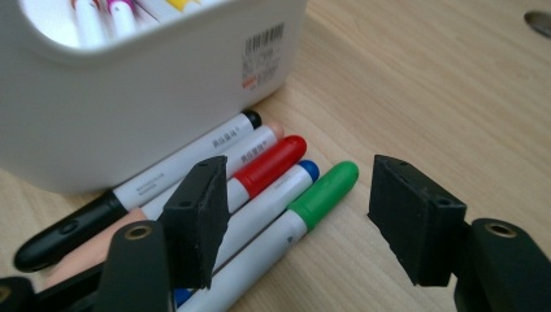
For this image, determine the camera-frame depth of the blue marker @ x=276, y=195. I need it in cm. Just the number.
14.6
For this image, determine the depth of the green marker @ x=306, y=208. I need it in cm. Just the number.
14.2
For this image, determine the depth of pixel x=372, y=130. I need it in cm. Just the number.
19.1
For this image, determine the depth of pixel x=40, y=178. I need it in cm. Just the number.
11.9
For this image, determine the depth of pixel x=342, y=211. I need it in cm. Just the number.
16.0
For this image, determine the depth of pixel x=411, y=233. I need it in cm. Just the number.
7.5
